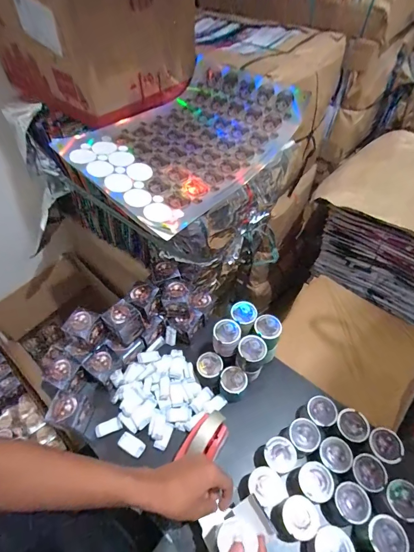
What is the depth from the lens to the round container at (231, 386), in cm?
66.3
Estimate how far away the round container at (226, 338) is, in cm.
65.8
